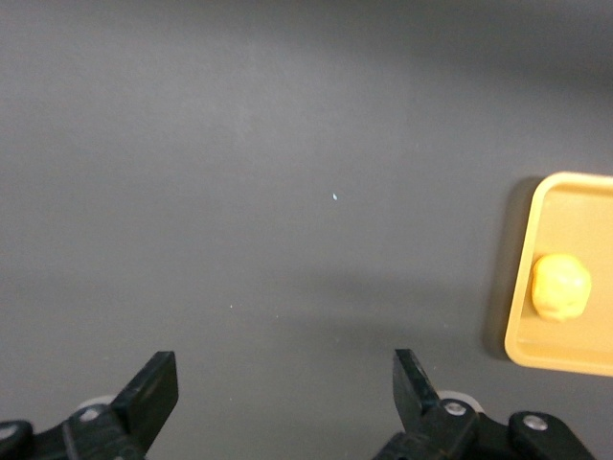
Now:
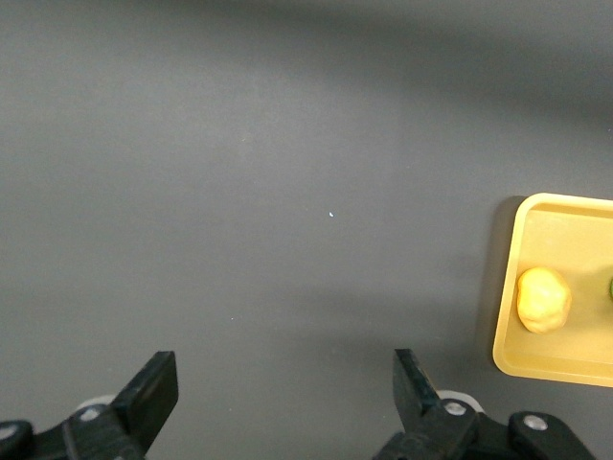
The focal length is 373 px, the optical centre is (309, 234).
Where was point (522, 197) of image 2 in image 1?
[540, 178]
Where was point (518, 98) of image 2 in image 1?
[539, 69]
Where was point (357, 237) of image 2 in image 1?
[363, 220]
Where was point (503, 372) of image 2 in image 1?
[514, 362]
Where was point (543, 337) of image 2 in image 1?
[559, 326]
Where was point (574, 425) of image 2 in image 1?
[588, 416]
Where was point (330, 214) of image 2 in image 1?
[334, 196]
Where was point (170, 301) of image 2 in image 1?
[166, 288]
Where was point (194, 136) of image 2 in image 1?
[189, 113]
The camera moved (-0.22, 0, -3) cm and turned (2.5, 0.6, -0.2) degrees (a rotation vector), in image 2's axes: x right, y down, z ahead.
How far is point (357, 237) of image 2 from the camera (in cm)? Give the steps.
Same point in image 1: (363, 220)
Lens distortion: small
With the camera's turn undone = (363, 220) rotated by (-2.5, -0.6, 0.2) degrees = (359, 236)
Parallax in x = 359 - 357 = 2 px, too small to triangulate
Estimated depth ≈ 53.9 cm
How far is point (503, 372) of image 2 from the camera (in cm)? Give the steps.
Same point in image 1: (514, 362)
Lens distortion: small
With the camera's turn undone = (514, 362) rotated by (-2.5, -0.6, 0.2) degrees = (512, 380)
Parallax in x = 512 - 503 = 9 px, too small to triangulate
Estimated depth ≈ 55.5 cm
